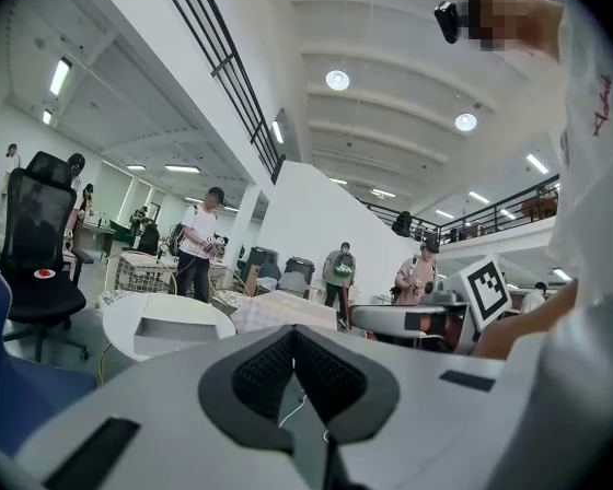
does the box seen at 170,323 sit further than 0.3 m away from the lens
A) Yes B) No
A
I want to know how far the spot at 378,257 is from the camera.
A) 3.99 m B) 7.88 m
A
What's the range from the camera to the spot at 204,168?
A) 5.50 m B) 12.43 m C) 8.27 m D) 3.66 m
D
